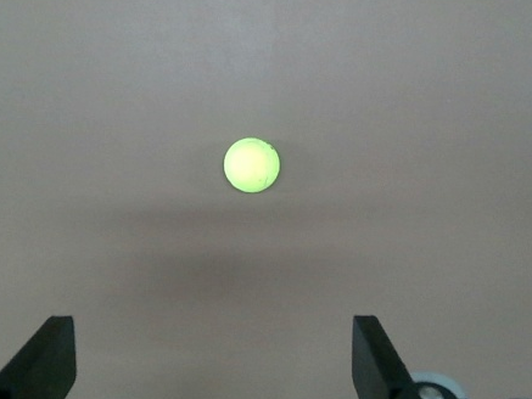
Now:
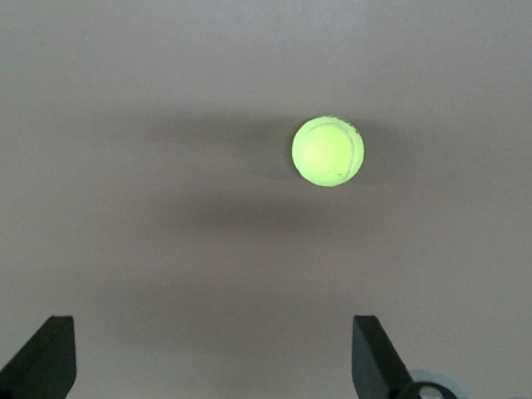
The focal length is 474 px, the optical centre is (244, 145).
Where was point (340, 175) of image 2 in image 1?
[261, 181]
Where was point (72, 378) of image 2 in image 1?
on the gripper
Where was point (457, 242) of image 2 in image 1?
[361, 233]
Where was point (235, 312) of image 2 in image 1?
[189, 307]
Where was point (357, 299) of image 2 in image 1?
[288, 288]
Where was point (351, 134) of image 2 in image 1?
[267, 149]
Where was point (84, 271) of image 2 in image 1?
[60, 282]
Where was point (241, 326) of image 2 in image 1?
[195, 320]
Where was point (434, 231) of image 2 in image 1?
[342, 225]
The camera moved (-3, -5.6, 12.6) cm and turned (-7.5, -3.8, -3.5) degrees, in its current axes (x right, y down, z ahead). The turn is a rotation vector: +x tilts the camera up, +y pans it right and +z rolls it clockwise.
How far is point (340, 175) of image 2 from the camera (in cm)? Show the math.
Same point in image 1: (261, 181)
Lens distortion: small
Corrected for the turn = (261, 181) rotated by (7.5, 3.8, 3.5) degrees = (292, 121)
Shift in y = 121 − 175 = -54 px
Pixels from centre = 121 − 145 = -24 px
Depth = (focal length × move down − pixels from centre × move ahead) / shift = (474 × (-5.6) − (-24) × 12.6) / (-54) = (-2654.4 − (-302.4)) / (-54) = -2352 / (-54) = 43.6 cm
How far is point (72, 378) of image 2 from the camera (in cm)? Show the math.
Same point in image 1: it moves with the camera, so can't triangulate
Depth by eye ≈ 14.7 cm
